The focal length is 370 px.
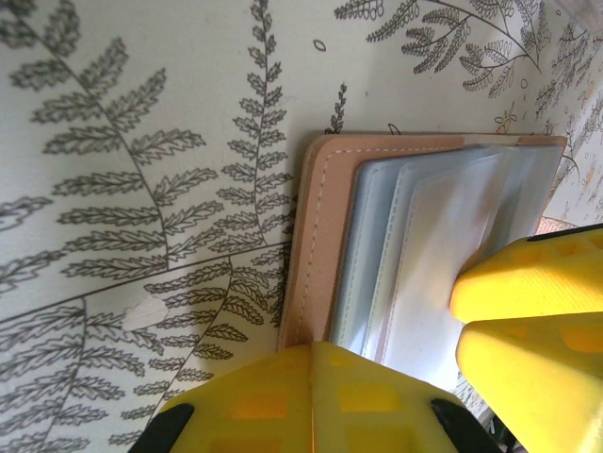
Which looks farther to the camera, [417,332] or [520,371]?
[417,332]

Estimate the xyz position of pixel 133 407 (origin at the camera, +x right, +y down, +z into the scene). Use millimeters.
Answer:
(-32, 34, 68)

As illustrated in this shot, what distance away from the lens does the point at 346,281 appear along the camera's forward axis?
0.285 ft

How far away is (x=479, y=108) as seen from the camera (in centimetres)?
11.6

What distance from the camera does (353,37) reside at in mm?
72

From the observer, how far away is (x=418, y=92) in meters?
0.09

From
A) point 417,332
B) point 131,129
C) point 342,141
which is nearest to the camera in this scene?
point 131,129

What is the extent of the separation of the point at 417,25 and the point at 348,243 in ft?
0.17

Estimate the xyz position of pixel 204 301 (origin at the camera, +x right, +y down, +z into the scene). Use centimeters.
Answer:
(-1.9, 1.4, 7.1)

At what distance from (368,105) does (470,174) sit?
0.04 meters

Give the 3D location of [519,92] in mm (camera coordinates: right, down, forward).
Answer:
(78, -49, 132)

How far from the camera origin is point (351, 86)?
77 mm

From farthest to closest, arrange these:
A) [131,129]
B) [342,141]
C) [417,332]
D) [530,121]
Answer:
[530,121]
[417,332]
[342,141]
[131,129]

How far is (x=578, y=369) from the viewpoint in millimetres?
78

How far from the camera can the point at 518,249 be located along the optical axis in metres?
0.13

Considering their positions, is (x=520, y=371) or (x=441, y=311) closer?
(x=520, y=371)

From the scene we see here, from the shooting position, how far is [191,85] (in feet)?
0.18

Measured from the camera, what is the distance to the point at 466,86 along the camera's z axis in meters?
0.11

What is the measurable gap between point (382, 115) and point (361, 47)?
17 mm

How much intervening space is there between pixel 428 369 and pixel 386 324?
5.2cm

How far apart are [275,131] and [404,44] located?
1.57 inches

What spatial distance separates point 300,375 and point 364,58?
6.6 cm

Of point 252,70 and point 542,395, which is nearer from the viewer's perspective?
point 252,70
